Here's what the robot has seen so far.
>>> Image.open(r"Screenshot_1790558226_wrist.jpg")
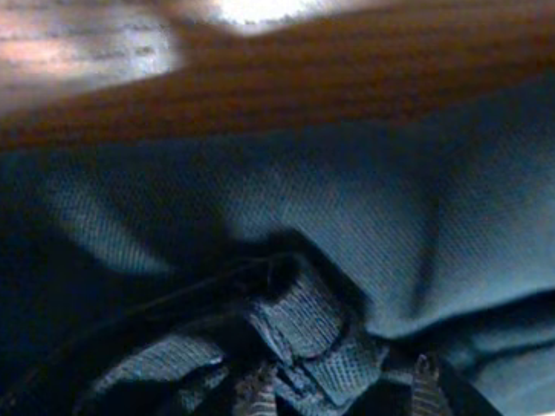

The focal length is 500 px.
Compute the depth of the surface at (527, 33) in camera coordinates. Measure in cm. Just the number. 9.2
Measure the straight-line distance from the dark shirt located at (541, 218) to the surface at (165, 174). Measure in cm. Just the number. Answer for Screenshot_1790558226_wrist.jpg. 7.9
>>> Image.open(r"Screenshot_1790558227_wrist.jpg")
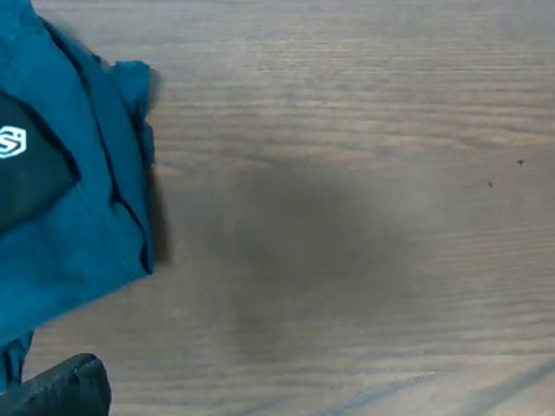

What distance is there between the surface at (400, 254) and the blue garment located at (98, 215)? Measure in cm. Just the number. 21.5
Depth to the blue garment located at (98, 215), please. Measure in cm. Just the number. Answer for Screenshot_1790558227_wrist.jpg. 33.0
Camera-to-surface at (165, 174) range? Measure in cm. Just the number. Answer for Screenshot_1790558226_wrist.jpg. 10.0
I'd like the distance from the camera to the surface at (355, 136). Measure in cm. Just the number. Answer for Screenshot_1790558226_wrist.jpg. 9.9
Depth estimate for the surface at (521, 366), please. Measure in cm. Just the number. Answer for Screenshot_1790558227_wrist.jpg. 33.8
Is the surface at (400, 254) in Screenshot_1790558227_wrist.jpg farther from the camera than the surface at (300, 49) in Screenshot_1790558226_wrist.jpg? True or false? True
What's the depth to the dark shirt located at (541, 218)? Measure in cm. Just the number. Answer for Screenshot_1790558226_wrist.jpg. 10.2
